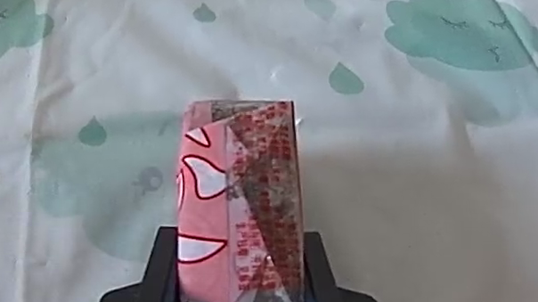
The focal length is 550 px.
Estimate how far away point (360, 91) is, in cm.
16.8
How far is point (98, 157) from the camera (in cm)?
14.3
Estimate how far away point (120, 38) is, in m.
0.169
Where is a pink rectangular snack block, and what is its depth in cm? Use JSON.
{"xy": [238, 170], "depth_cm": 11.0}
